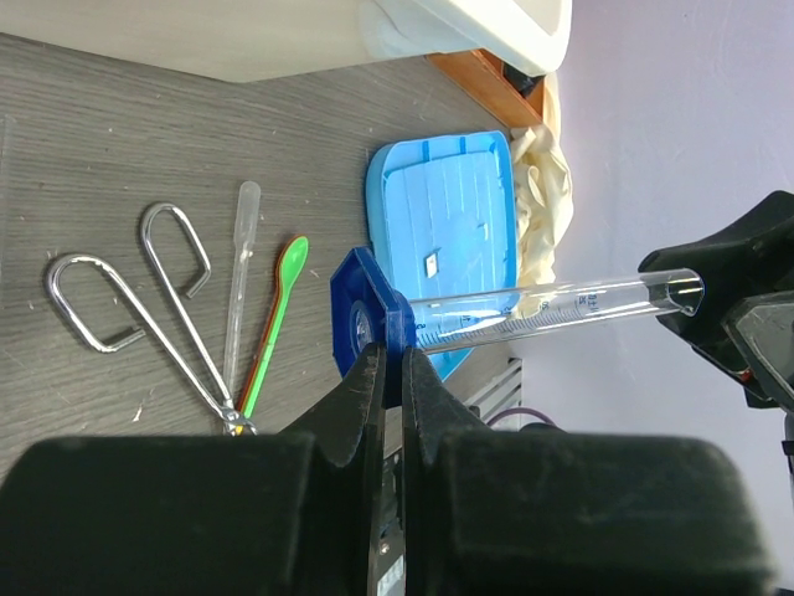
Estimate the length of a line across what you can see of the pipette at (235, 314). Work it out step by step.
Physical span ≈ 12.2 cm
Opposite edges: (227, 388), (251, 181)
Span in pixels = sqrt((251 - 227)^2 + (388 - 181)^2) = 208 px
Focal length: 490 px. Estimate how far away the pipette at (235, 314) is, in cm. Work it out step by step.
Depth = focal length * physical span / span in pixels = 490 * 12.2 / 208 = 28.7 cm
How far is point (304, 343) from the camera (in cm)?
34.3
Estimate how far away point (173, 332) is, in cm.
25.3
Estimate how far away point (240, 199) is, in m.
0.283
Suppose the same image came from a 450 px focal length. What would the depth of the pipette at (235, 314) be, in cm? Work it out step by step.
Depth = focal length * physical span / span in pixels = 450 * 12.2 / 208 = 26.4 cm
